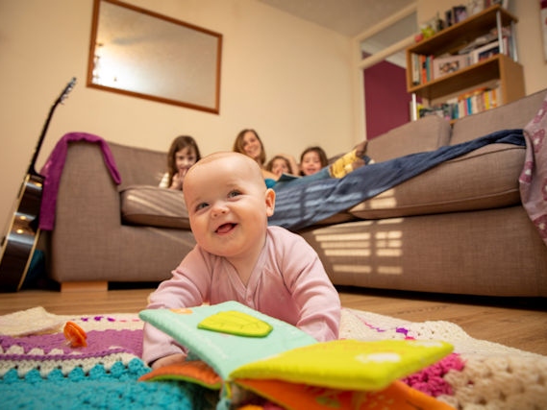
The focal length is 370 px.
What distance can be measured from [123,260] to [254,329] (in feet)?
4.87

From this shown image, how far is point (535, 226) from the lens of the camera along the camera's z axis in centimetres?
100

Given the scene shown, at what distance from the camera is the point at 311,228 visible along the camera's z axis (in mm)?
1768

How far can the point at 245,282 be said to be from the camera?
66 cm

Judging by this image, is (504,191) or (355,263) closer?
(504,191)

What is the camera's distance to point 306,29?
3.87m

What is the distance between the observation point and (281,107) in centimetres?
360

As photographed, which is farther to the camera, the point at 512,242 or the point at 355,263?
the point at 355,263

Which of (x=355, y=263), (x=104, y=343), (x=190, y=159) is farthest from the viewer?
(x=190, y=159)

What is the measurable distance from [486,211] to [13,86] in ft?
8.99

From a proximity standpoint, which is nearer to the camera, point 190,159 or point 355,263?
point 355,263

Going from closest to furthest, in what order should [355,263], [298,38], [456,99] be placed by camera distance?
1. [355,263]
2. [456,99]
3. [298,38]

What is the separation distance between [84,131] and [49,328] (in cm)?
220

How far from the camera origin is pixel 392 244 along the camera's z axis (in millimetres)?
1395

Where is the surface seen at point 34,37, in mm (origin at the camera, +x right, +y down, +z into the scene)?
(-1594, -1113, 2478)

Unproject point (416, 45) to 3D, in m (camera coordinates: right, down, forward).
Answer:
(1.16, -1.29, 3.02)

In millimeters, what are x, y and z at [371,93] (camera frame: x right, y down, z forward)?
(1278, -1453, 4857)

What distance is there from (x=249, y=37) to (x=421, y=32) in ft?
4.92

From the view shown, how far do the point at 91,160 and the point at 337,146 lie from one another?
108 inches

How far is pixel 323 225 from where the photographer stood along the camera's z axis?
1.73 meters

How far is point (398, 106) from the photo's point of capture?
5225 mm

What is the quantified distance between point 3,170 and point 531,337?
2736 mm

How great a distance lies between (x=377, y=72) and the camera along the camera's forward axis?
5.00 meters
